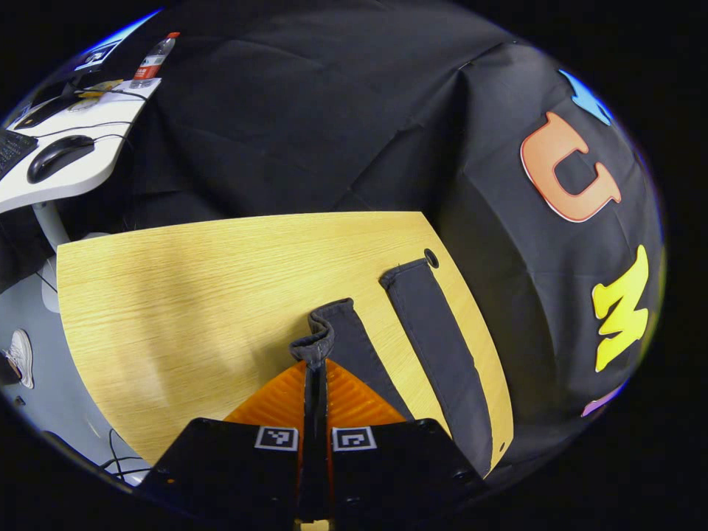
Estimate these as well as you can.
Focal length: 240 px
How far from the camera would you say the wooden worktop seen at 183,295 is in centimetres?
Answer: 15.6 cm
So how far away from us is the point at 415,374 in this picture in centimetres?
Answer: 29.6 cm
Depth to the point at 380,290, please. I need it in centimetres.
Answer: 33.5 cm
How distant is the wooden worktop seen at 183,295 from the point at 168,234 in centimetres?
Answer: 7.0 cm
